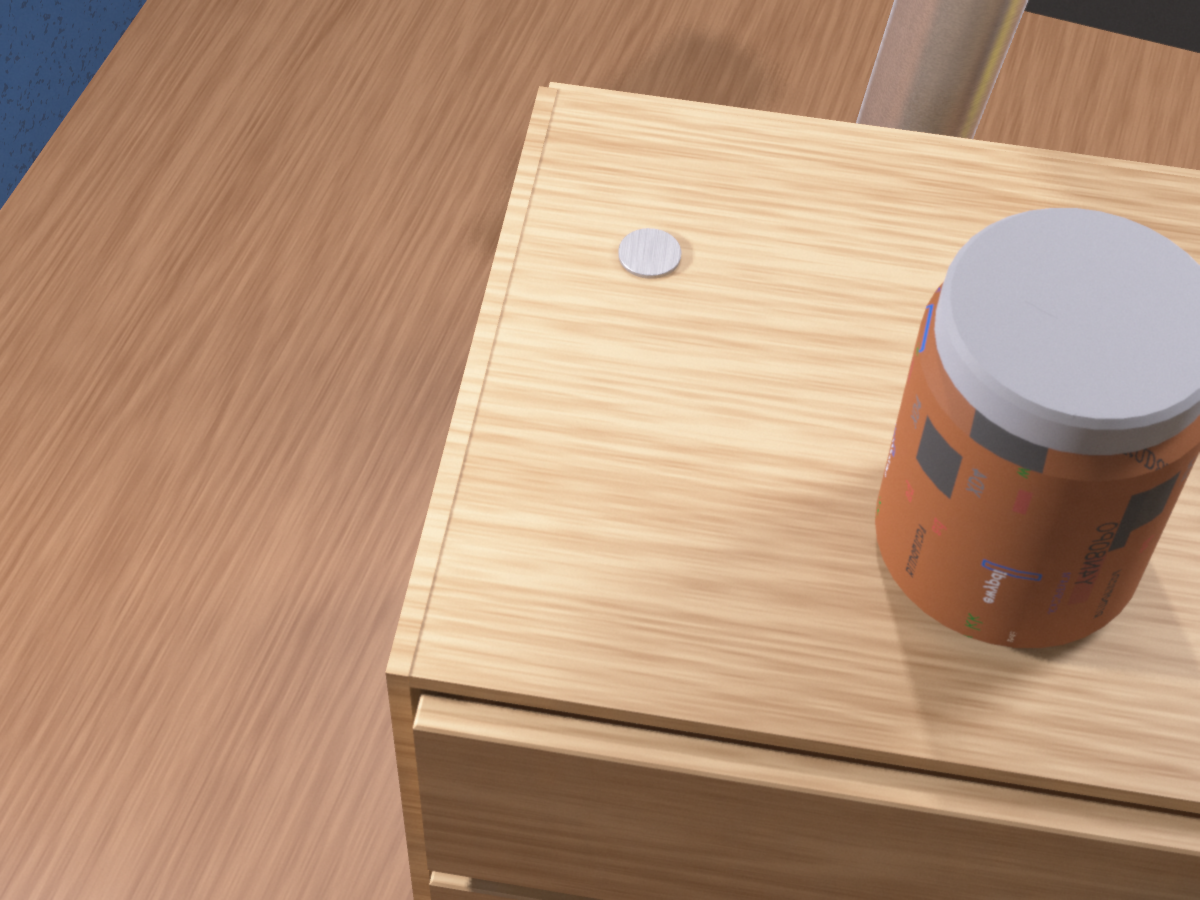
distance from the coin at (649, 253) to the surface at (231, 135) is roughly 569 millimetres
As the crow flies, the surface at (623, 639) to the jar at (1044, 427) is 149 millimetres.
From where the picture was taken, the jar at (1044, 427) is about 512 millimetres away.
